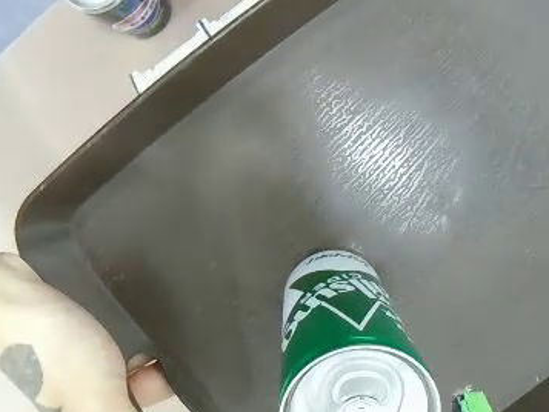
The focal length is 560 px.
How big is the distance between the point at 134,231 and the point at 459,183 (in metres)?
0.180

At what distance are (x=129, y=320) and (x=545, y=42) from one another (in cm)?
28.4

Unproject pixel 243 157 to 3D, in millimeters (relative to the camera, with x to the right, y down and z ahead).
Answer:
(-16, -26, 292)

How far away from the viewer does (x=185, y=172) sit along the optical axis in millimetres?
293

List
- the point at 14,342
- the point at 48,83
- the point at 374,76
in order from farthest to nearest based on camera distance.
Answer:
the point at 48,83
the point at 374,76
the point at 14,342

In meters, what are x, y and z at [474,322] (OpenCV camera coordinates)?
(0.118, 0.068, 0.309)

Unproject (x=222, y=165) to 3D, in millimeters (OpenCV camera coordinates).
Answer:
(-28, -22, 292)

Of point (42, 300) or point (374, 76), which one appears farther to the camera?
point (374, 76)

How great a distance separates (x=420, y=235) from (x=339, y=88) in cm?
9.2

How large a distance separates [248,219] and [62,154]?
29.9 centimetres

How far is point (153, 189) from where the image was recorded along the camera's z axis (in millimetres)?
295

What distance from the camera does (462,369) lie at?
31.4 centimetres

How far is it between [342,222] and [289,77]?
82 mm

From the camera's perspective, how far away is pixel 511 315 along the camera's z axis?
309 mm

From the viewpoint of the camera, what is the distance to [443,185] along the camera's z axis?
0.294 metres

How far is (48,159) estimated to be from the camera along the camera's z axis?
0.518 m

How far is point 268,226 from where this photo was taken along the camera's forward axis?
0.298 metres

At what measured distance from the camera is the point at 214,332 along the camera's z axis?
1.011 ft

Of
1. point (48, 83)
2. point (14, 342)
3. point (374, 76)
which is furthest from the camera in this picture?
point (48, 83)

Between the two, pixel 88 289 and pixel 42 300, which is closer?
pixel 42 300

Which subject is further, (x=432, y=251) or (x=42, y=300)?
(x=432, y=251)

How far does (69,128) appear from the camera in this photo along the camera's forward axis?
51.3 centimetres

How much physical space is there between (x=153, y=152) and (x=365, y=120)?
11.3 centimetres
